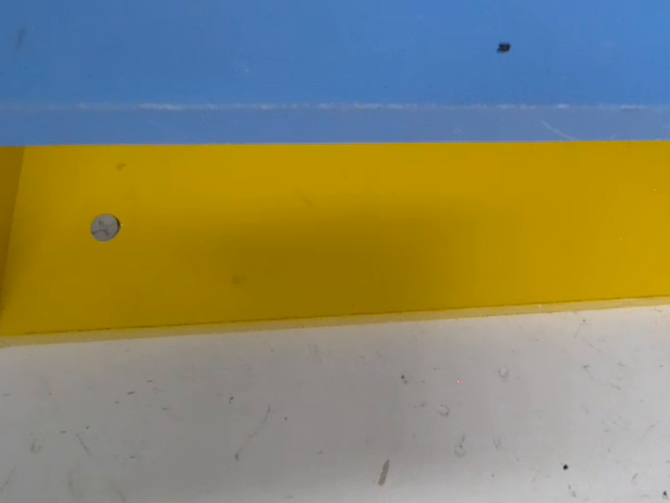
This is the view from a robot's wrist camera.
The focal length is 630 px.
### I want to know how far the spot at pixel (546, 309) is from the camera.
9.5 in

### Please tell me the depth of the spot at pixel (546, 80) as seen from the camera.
4.6 in

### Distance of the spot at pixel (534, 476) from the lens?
8.9 in

